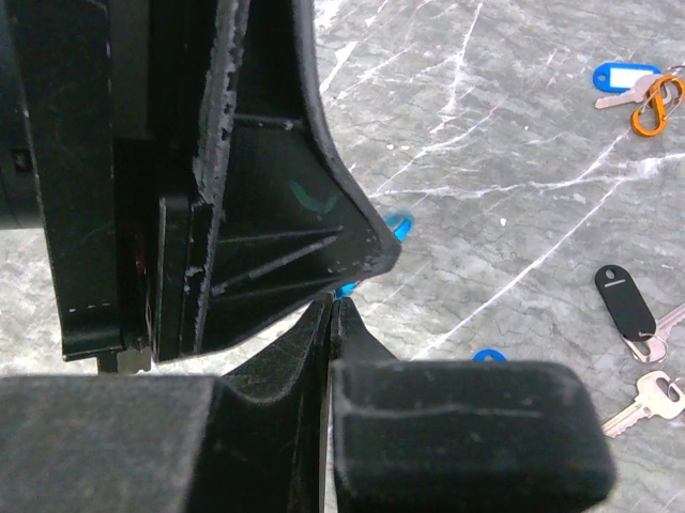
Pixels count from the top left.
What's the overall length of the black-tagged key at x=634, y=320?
Approx. 0.049 meters.

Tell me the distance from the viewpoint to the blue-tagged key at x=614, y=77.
Approx. 0.302 meters.

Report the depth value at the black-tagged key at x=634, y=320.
Approx. 0.249 meters.

